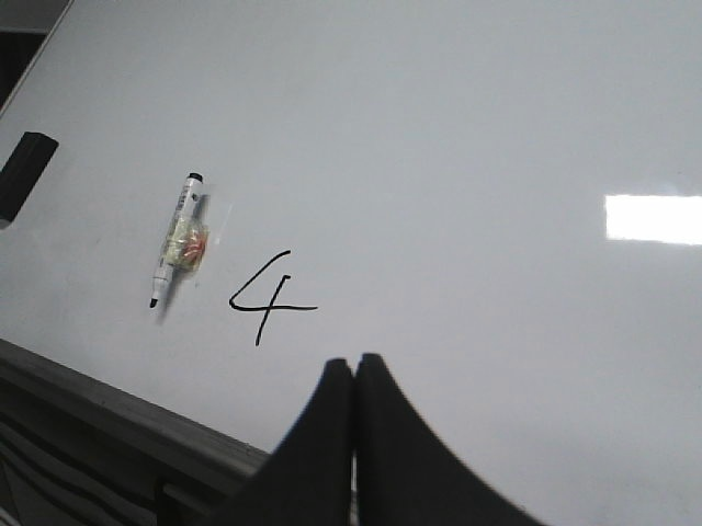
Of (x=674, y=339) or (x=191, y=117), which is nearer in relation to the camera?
(x=674, y=339)

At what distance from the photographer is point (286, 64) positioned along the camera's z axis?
1.789 ft

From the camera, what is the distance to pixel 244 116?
546mm

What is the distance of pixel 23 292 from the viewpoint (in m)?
0.617

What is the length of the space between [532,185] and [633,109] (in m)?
0.075

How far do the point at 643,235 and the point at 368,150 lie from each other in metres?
0.217

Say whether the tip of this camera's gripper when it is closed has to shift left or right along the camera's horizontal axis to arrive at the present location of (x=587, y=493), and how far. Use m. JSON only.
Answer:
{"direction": "right", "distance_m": 0.113}

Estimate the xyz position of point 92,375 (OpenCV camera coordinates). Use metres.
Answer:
(-0.240, 0.113, 0.495)

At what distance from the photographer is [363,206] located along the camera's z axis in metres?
0.417

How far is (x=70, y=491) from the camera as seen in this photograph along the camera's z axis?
0.647m

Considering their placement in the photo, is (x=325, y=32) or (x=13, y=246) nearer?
(x=325, y=32)

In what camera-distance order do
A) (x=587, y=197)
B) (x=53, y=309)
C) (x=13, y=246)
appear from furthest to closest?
1. (x=13, y=246)
2. (x=53, y=309)
3. (x=587, y=197)

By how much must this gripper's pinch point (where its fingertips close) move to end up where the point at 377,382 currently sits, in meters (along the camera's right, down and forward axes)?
(0.003, -0.008, -0.018)

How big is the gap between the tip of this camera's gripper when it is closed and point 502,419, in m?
0.209

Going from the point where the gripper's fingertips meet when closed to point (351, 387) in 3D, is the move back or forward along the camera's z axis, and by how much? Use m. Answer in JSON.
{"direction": "back", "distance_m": 0.020}

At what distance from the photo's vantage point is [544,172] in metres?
0.350

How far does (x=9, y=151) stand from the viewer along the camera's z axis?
2.634 ft

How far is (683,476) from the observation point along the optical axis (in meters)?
0.248

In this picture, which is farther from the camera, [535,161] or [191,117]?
[191,117]

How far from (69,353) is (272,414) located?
0.266 m

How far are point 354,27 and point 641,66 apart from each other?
26.6 centimetres

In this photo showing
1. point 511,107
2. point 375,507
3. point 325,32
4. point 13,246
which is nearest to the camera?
point 375,507

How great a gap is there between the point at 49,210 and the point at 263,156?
1.093ft

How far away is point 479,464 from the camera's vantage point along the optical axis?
0.296 metres

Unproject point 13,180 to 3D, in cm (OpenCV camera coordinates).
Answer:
(-44.0, -9.2, 69.7)

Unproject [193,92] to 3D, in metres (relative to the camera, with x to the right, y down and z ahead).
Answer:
(-0.184, -0.181, 0.612)
